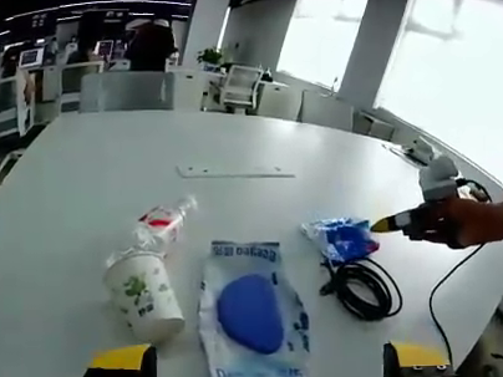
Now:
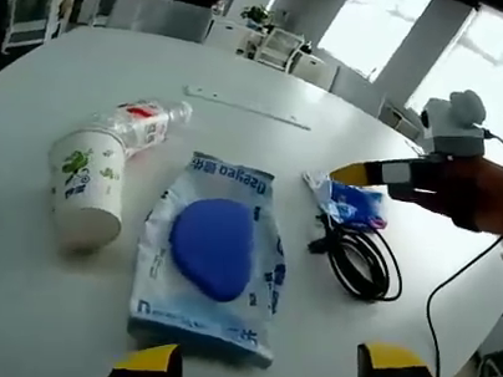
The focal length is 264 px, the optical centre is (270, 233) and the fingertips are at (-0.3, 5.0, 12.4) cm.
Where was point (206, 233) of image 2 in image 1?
[243, 307]
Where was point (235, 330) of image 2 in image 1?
[285, 371]
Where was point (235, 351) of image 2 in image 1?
out of view
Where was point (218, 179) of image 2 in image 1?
[237, 259]
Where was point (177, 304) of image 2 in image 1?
[240, 364]
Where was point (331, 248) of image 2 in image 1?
[339, 288]
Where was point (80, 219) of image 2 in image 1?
[155, 327]
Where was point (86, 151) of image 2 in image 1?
[139, 275]
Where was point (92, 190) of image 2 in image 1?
[159, 306]
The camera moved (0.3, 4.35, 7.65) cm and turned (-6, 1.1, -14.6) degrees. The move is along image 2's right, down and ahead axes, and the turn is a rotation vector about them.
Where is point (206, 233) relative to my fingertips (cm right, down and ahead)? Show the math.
In image 1: (243, 307)
Lens distortion: too large to triangulate
Depth by eye ~ 22.5 cm
Right of the camera ~ -5.6 cm
Down from the camera ~ -0.1 cm
Offset = (right, down, depth) - fingertips = (-5.6, -0.1, 22.5) - (-0.3, 5.0, 12.4) = (-5.3, -5.1, 10.1) cm
Between the fingers? no
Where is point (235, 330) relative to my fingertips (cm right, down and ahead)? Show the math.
In image 1: (285, 371)
Lens distortion: large, but it mostly cancels out here
With the camera's turn undone = (285, 371) rotated by (6, -1.1, 14.6) degrees = (249, 337)
Shift in x = 249 - 235 = 14 px
Pixels from centre = 249 - 270 = -21 px
Depth = (focal length * move right - pixels from centre * move ahead) / shift = (264 * 0.3 - (-21) * 7.65) / 14 = (79.2 - (-160.65)) / 14 = 239.85 / 14 = 17.1 cm
Right of the camera ~ -2.4 cm
Down from the camera ~ 6.6 cm
Offset = (right, down, depth) - fingertips = (-2.4, 6.6, 17.1) - (-0.3, 5.0, 12.4) = (-2.1, 1.6, 4.7) cm
Between the fingers? no
